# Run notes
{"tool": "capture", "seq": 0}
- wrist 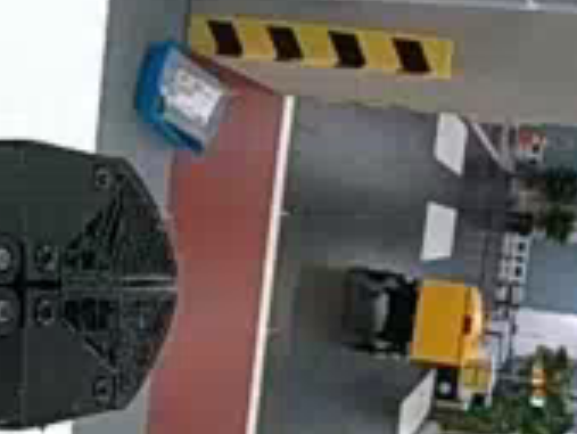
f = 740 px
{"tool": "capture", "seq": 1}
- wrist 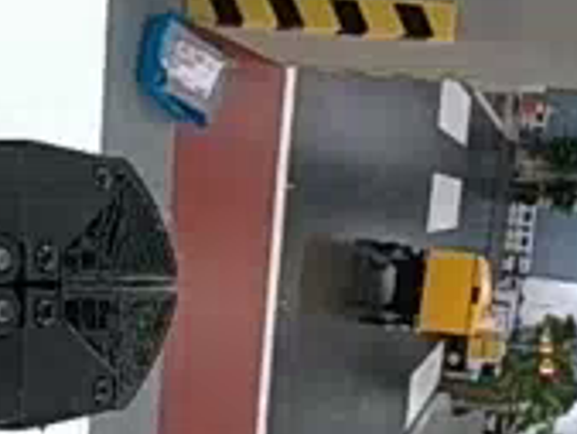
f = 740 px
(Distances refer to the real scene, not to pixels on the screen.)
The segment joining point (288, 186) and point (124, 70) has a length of 4.4 ft.
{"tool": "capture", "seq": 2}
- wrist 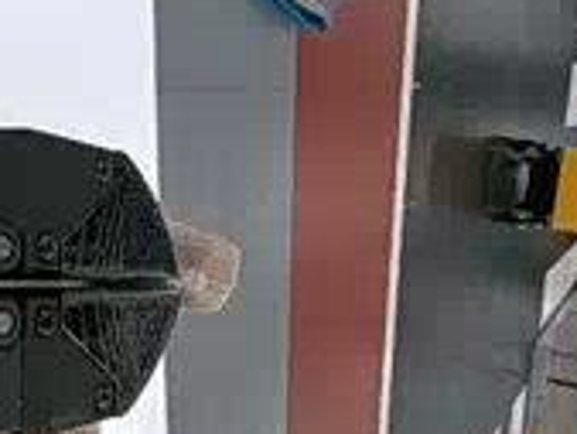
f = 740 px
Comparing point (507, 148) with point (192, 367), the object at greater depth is point (507, 148).
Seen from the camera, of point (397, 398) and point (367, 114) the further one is point (397, 398).
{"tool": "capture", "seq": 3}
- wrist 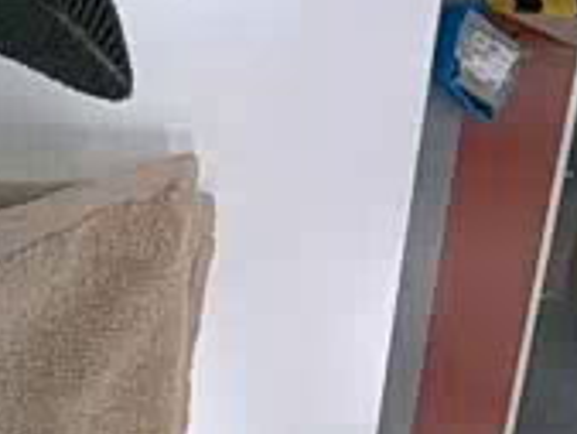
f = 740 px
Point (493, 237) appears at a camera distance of 8.1 ft.
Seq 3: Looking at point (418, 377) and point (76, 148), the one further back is point (418, 377).
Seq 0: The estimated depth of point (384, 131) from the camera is 15.8 ft.
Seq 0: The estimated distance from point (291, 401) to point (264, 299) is 2.6 ft.
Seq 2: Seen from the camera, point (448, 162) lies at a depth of 12.1 ft.
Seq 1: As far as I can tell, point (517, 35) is 6.5 ft from the camera.
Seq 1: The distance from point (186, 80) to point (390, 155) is 10.2 ft.
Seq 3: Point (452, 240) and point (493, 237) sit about 1.0 ft from each other.
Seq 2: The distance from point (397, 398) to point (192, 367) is 5.7 ft.
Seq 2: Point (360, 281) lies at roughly 9.6 ft from the camera.
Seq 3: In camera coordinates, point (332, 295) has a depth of 1.4 ft.
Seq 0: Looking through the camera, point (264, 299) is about 10.4 ft away.
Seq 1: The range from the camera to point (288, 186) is 10.8 ft.
